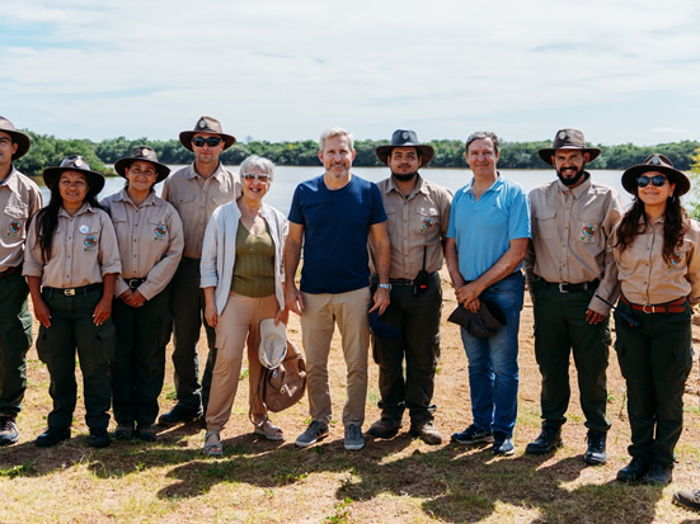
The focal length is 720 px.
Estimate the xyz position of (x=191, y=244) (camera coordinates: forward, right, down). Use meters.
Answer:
(5.62, -1.23, -0.14)

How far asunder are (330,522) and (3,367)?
113 inches

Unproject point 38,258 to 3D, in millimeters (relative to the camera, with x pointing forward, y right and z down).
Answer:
(5127, -2189, -27)

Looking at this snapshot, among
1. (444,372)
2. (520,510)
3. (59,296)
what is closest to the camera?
(520,510)

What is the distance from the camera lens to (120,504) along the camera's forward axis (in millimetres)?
4389

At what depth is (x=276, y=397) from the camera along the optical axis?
17.9 feet

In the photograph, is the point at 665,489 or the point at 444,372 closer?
the point at 665,489

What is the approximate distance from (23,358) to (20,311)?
40cm

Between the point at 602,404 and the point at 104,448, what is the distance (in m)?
3.58

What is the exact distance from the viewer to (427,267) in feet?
17.4

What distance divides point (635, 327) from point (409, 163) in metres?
1.96

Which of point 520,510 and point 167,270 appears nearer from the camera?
point 520,510

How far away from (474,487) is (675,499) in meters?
1.20

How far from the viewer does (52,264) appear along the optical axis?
5.09 meters

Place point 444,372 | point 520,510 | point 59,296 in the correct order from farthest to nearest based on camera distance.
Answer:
1. point 444,372
2. point 59,296
3. point 520,510

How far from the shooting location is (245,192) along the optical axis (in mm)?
5097

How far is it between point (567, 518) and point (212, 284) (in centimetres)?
276

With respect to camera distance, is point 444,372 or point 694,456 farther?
point 444,372

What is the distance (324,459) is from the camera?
5140 millimetres

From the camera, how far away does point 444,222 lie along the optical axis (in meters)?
5.43

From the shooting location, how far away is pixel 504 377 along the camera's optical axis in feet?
16.7

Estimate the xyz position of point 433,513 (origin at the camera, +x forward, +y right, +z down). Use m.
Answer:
(4.26, 0.50, 1.49)

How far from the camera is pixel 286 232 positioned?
534 centimetres
